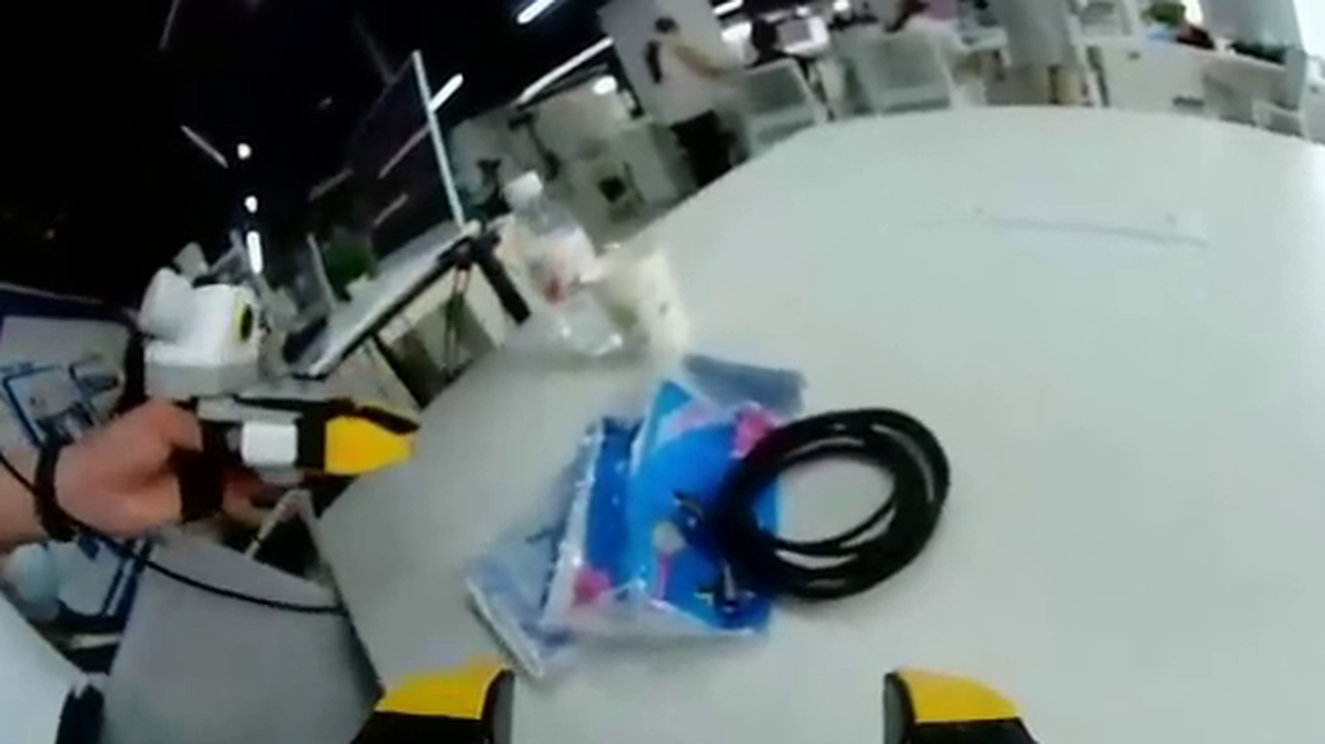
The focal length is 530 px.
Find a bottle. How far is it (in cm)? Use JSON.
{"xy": [557, 248], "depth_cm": 41.2}
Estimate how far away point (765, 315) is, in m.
0.412
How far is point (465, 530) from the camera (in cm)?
34.9
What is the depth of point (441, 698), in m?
0.084
